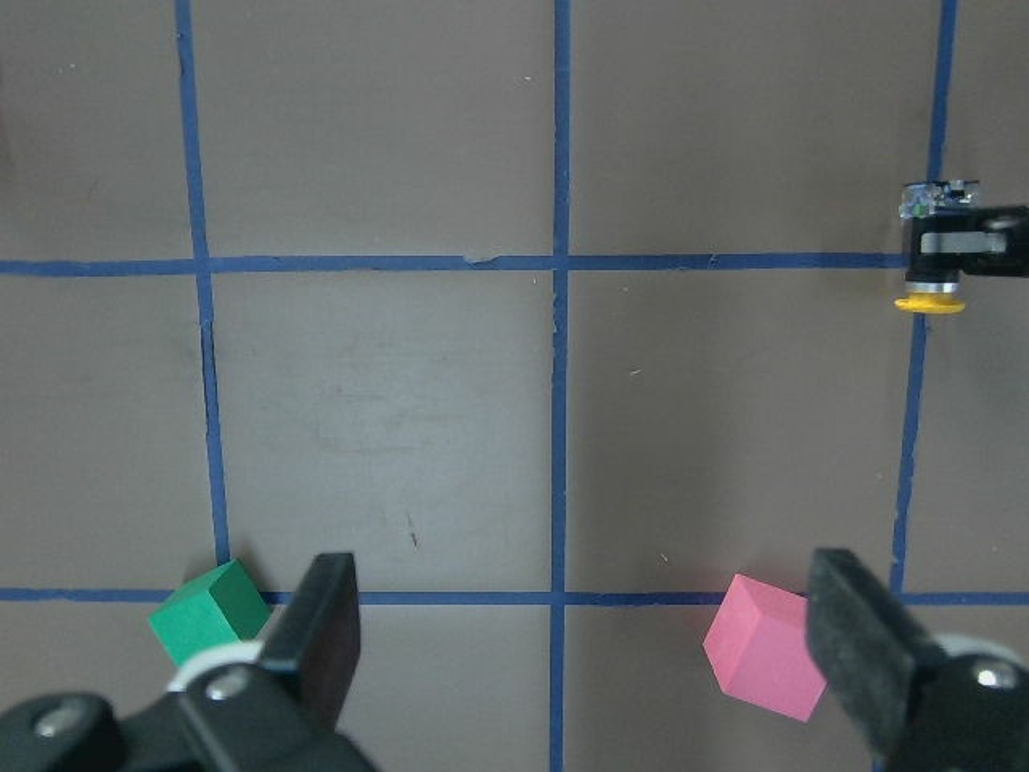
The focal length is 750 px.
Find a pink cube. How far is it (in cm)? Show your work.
Location: (756, 647)
Edge pixels: (751, 701), (789, 592)
Size in pixels = sqrt((789 - 751)**2 + (701 - 592)**2) = 115 px
Physical size ~ 7.9 cm
Depth = focal length * physical size / size in pixels = 750 * 7.9 / 115 = 51.5 cm
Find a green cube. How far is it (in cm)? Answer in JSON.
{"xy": [216, 610], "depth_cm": 48.2}
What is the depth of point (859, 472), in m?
0.516
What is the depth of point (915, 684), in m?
0.106
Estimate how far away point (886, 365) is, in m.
0.503
